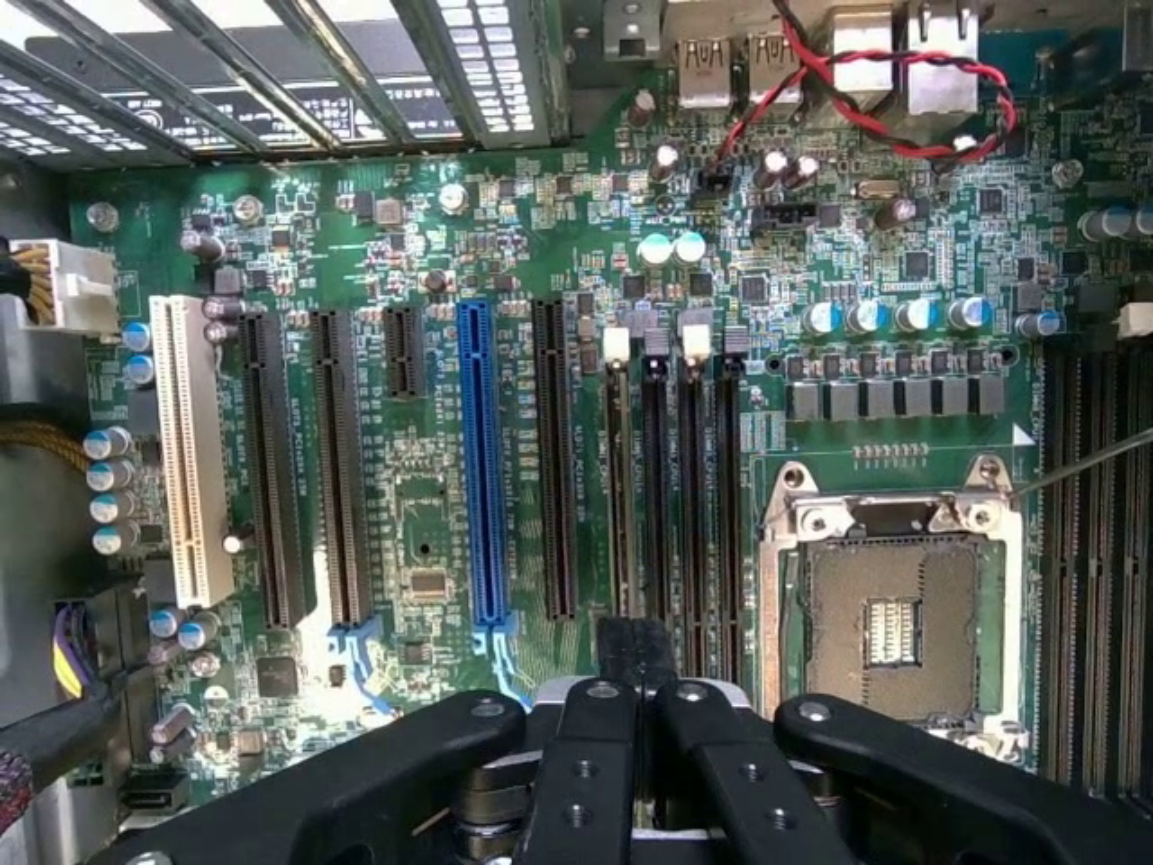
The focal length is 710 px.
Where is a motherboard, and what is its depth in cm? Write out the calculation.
Position in the image: (454, 409)
Endpoints: (128, 437), (1044, 399)
Apparent size = √((1044 - 128)² + (437 - 399)²) = 917 px
Real size ≈ 26.7 cm
Depth = focal length × real size / apparent size = 710 × 26.7 / 917 = 20.7 cm
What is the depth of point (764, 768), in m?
0.086
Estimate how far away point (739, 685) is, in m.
0.208
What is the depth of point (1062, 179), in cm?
19.7
